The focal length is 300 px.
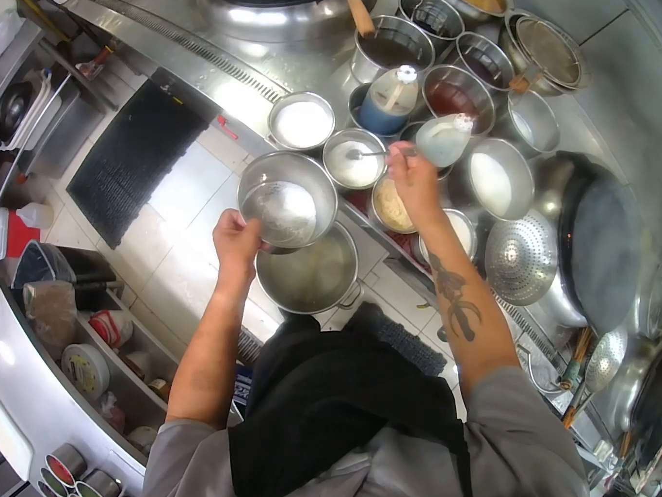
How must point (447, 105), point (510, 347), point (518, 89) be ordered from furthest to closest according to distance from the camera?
point (447, 105) → point (518, 89) → point (510, 347)

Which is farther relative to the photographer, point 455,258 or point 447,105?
point 447,105

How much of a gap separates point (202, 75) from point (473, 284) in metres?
0.712

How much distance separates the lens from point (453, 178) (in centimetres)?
63.3

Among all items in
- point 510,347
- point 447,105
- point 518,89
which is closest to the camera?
point 510,347

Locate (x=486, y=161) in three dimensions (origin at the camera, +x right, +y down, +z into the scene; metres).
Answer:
(0.353, -0.198, 0.589)

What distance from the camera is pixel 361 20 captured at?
405 millimetres

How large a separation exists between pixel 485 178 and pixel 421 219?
0.297 meters

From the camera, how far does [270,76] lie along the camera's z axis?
66.0 cm

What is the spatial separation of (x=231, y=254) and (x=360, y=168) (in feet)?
1.011

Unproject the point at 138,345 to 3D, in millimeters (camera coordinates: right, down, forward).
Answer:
(-825, 415, 1038)

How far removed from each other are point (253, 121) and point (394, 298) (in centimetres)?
105.8

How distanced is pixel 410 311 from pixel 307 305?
659 mm

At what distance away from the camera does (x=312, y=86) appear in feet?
2.218

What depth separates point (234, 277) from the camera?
41.2 centimetres

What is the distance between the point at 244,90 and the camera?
604 millimetres

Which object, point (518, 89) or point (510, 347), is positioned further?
point (518, 89)

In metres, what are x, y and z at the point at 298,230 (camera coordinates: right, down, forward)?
(-0.068, -0.038, 0.616)

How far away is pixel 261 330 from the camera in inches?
53.90

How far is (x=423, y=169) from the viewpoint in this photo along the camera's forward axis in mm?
419

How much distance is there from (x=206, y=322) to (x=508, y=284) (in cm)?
70.8

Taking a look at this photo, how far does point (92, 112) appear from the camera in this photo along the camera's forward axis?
112.6cm

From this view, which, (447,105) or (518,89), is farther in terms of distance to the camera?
(447,105)
